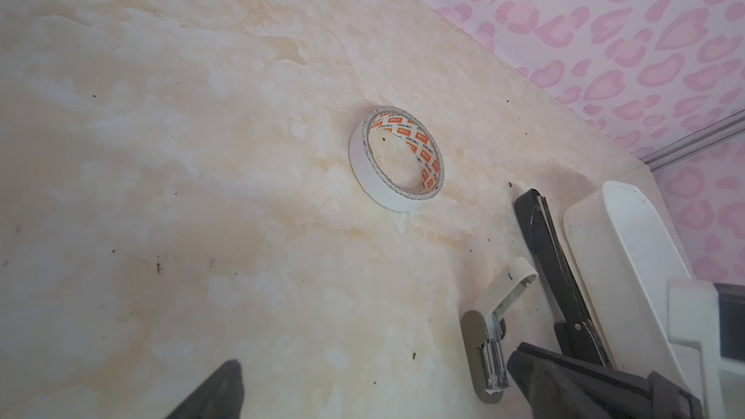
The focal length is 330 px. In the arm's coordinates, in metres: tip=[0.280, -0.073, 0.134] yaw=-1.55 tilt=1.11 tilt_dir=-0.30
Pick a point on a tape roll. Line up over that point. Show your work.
Tape roll: pixel (388, 118)
Spot straight below the gripper: (256, 395)
Gap right in the image ~ 0.075 m
Gap up in the image ~ 0.213 m
Image right, in the arm's axes = (cos(yaw), sin(yaw)) = (cos(-1.55), sin(-1.55)) = (0.021, -1.000)
Image up, in the arm's axes = (-sin(yaw), cos(yaw)) = (1.000, 0.021)
Move = gap right * image right + gap up * image up = 0.075 * (0.021, -1.000) + 0.213 * (1.000, 0.021) = (0.215, -0.071) m
New position = tip + move = (0.280, -0.073) + (0.215, -0.071) = (0.495, -0.144) m
Length of the move = sqrt(0.215**2 + (-0.071)**2) = 0.226 m
Lined up already (within 0.02 m)? 0.226 >= 0.02, so no
